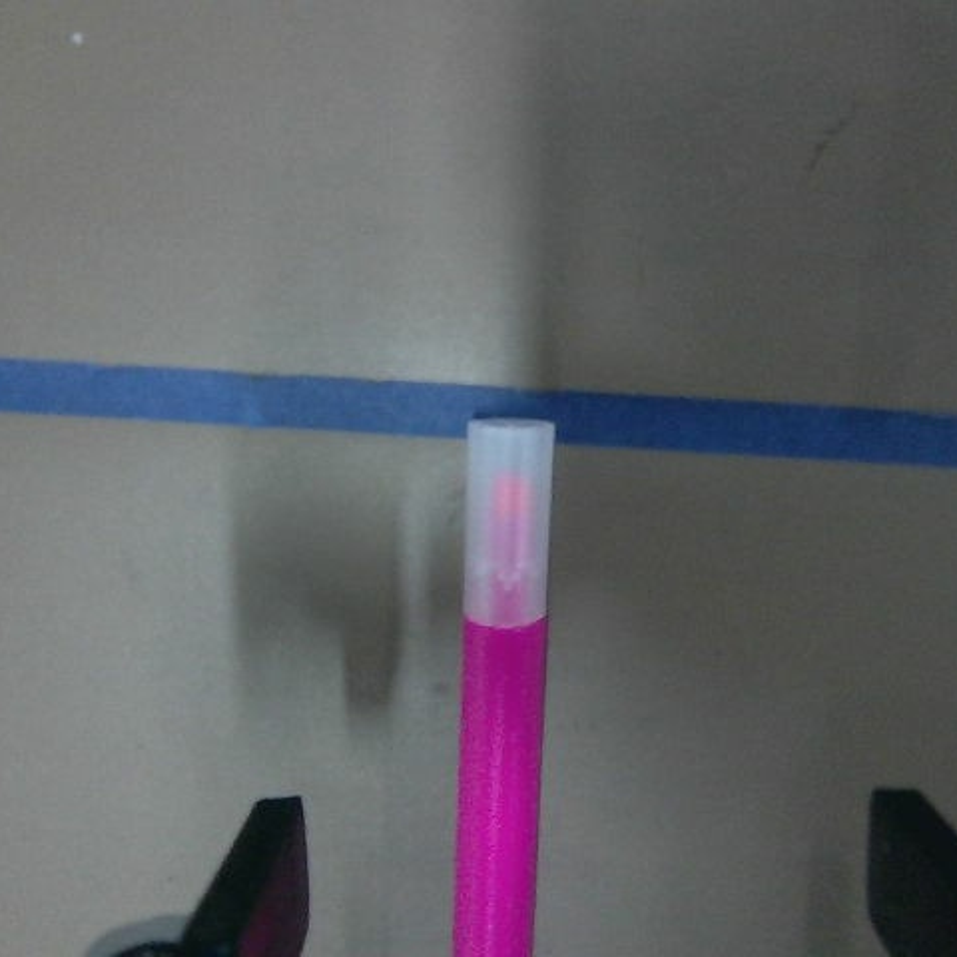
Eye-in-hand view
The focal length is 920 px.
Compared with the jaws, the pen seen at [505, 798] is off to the left.
